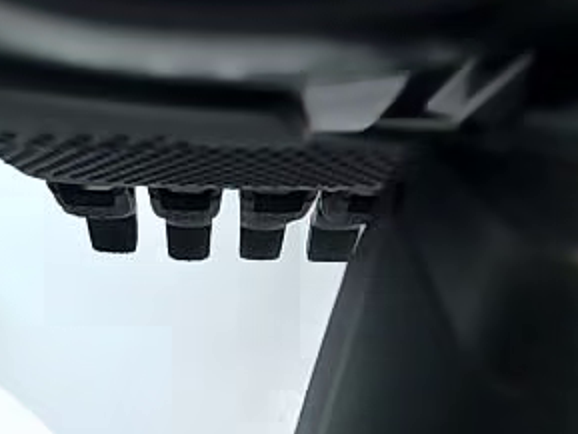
Tell me the distance from the viewpoint to point (377,229). Answer in a sentence.
I'd estimate 64 millimeters.

Tell me if point (235,165) is beyond 44 millimeters from the camera.
yes

Would you say point (203,185) is behind point (577,333), depth-wise, from the camera's view?
yes

What's the distance from my viewpoint to point (553,119)? Answer in a sentence.
The camera is 53 millimeters from point (553,119).

Could you estimate how far point (327,167) is from the camera? Tell me briefly.
Somewhere near 69 millimeters.

Tell me how far it is between point (377,229) and point (283,149). Tell me briefly.
roughly 13 millimeters

